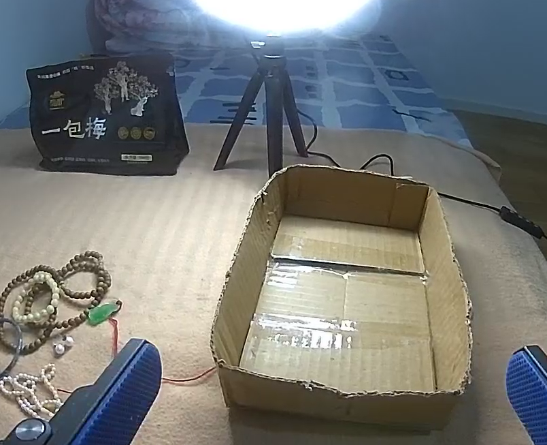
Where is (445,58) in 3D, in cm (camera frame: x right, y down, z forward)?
(74.3, -73.1, 163.3)

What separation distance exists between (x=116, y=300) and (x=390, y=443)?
0.27 m

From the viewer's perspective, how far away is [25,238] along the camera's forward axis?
445mm

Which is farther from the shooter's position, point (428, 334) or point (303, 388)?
point (428, 334)

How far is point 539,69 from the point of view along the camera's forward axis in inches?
62.17

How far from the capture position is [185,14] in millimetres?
1123

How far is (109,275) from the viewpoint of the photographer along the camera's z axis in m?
0.40

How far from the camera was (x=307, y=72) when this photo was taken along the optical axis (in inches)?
39.37

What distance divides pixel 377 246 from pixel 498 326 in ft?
0.50

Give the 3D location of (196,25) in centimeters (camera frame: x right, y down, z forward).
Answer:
(-24.3, -58.3, 114.3)

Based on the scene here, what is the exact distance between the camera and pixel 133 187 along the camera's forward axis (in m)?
0.54

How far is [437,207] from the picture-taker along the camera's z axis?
0.40 meters

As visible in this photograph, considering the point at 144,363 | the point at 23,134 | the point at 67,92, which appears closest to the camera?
the point at 144,363

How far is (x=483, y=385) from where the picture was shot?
0.30 metres

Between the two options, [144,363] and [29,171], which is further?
[29,171]

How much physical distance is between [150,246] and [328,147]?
0.32 m

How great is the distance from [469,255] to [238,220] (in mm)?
267

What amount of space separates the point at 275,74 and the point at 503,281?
35.2cm

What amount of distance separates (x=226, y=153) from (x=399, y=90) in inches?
22.04

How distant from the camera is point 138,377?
0.10 m

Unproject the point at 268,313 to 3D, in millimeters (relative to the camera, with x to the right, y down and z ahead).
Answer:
(-5, 79, 359)

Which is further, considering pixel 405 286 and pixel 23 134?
pixel 23 134

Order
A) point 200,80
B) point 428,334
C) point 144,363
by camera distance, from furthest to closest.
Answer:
1. point 200,80
2. point 428,334
3. point 144,363
